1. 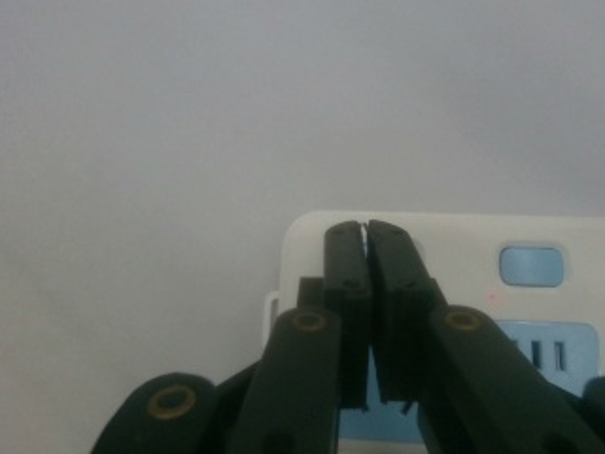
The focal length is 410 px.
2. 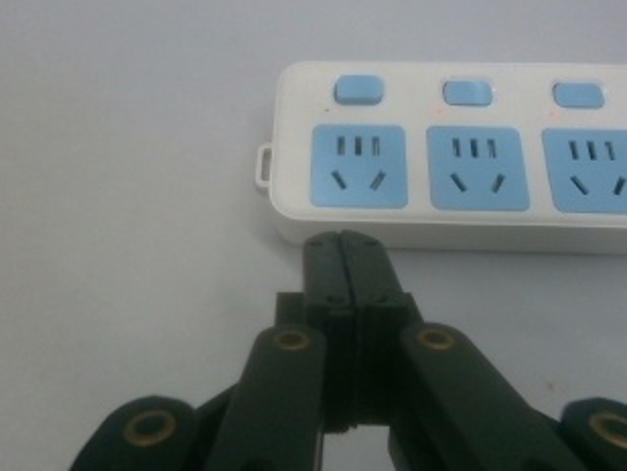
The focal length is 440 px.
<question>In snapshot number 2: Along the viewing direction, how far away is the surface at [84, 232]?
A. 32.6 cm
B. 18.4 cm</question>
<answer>B. 18.4 cm</answer>
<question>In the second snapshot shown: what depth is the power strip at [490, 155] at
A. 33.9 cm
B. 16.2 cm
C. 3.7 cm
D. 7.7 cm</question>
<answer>B. 16.2 cm</answer>
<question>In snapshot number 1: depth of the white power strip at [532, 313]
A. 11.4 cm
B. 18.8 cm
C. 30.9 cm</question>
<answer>A. 11.4 cm</answer>
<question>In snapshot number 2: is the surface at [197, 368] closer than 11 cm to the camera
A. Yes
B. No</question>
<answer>B. No</answer>
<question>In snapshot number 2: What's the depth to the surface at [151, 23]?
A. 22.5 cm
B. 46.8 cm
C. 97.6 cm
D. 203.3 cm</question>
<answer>A. 22.5 cm</answer>
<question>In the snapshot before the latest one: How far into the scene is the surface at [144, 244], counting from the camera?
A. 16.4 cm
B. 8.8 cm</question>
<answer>A. 16.4 cm</answer>
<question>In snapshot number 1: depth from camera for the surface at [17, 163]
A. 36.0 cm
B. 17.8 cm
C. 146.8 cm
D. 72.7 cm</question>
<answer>B. 17.8 cm</answer>
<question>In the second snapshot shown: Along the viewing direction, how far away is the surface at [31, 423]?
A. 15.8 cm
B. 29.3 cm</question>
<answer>A. 15.8 cm</answer>
